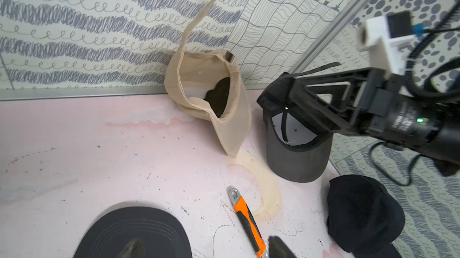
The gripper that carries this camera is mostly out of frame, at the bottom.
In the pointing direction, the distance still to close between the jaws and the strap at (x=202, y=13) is 37 centimeters.
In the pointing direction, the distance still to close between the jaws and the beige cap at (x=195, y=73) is 41 centimeters.
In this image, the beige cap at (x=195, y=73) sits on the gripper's left.
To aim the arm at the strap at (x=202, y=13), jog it 1 centimeter left and 12 centimeters up.
